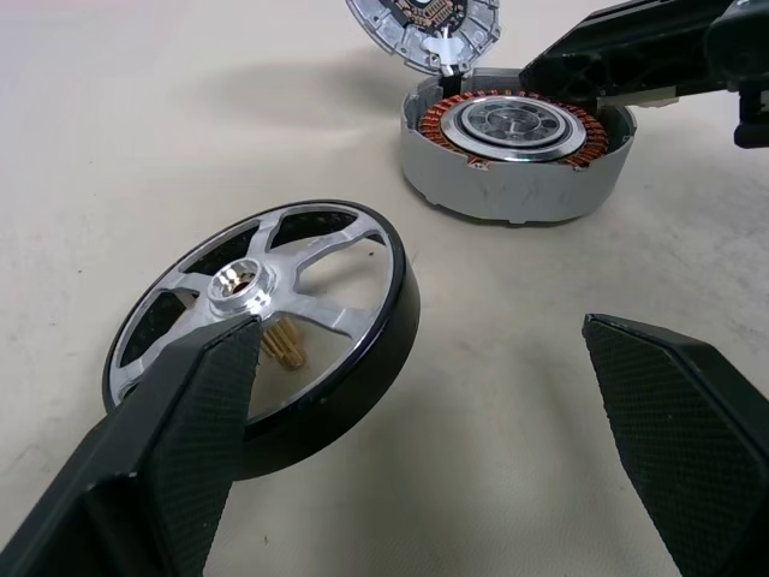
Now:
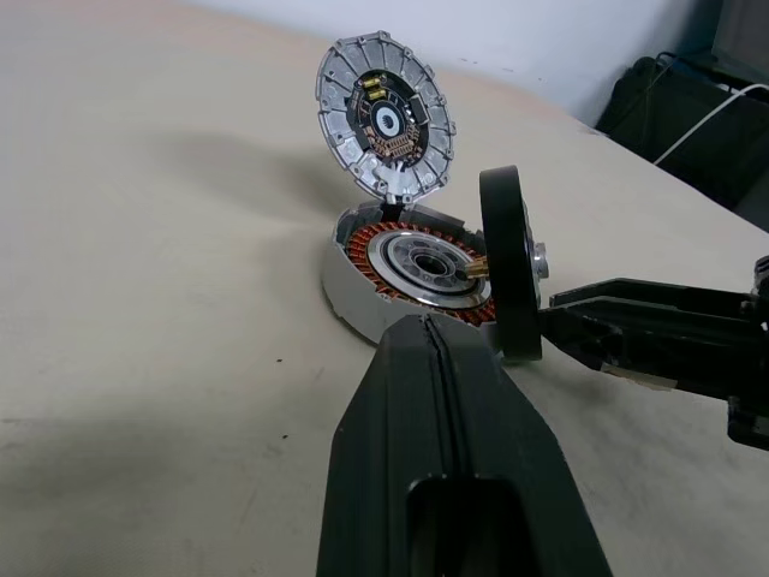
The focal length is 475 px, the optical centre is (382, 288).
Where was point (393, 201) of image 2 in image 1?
[450, 72]
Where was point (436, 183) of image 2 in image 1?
[489, 39]
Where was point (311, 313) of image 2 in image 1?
[406, 208]
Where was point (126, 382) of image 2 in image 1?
hidden
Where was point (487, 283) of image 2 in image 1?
[578, 122]
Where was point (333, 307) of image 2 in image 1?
[425, 197]
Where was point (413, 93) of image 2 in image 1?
out of view
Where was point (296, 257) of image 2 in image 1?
[371, 162]
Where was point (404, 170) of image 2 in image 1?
[451, 35]
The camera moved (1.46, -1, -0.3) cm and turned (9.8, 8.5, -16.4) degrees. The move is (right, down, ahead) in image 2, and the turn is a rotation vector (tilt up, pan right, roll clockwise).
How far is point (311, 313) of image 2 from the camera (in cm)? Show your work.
In image 1: (406, 208)
Lens distortion: small
With the camera's turn undone = (406, 208) rotated by (-9.8, -8.5, 16.4) degrees = (346, 289)
Disparity in x = 346 - 311 = 35 px
Pixels from centre = 346 - 382 = -36 px
Depth = (focal length · move right - pixels from centre · move ahead) / disparity = (475 · 1.46 - (-36) · (-0.3)) / 35 = (693.5 - 10.8) / 35 = 682.7 / 35 = 19.5 cm
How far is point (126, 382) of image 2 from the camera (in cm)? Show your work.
In image 1: hidden, so can't triangulate
Depth by eye ≈ 14.5 cm
